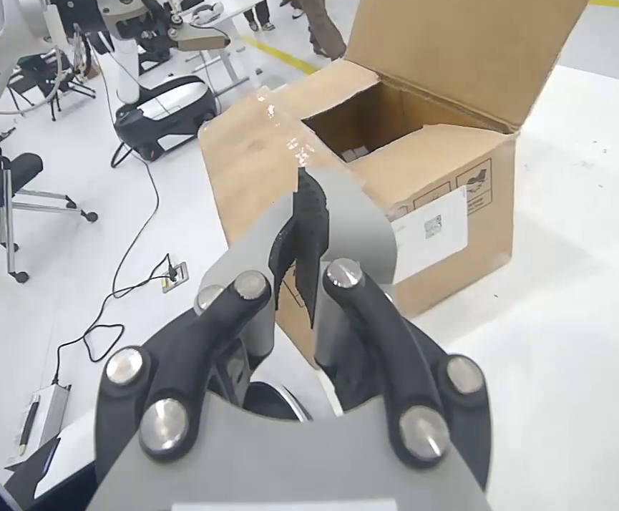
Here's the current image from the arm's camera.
Find the difference in distance from the camera, pixel [559, 246] versus pixel [520, 454]. About 80 millimeters.
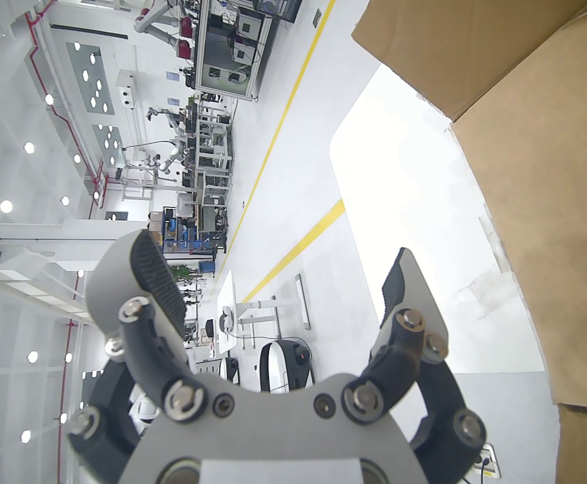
Find the difference in distance from the camera, pixel [31, 229] versus pixel [440, 254]. About 4335 millimeters.
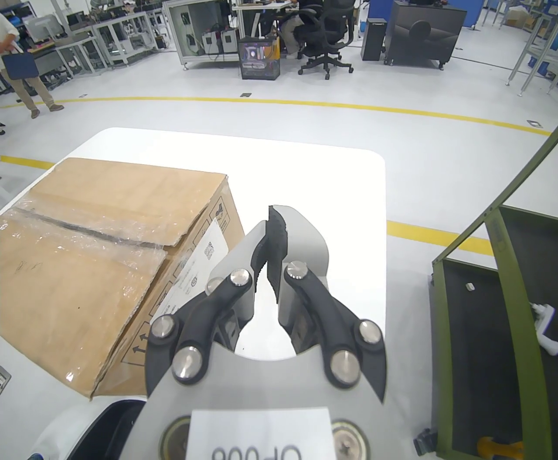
Find the difference in distance from the camera, pixel [102, 203] versus pixel [121, 303]. About 78 millimeters.
